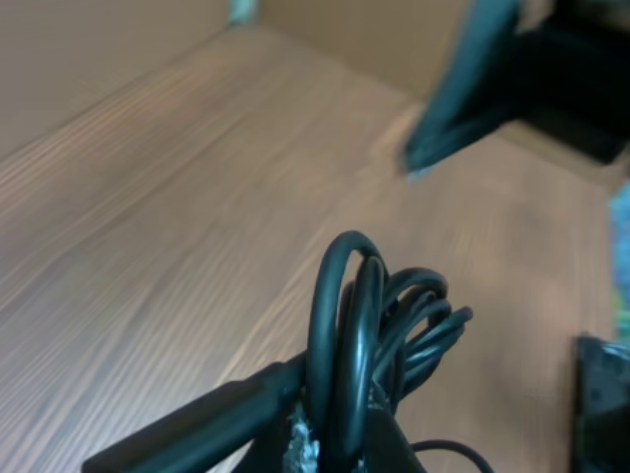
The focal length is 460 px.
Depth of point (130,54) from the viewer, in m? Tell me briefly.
Point (130,54) is at a depth of 0.70 m.

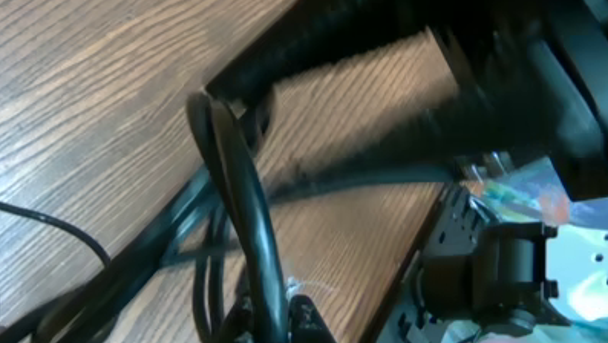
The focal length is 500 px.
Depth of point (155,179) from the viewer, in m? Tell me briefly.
Point (155,179) is at a depth of 0.41 m.

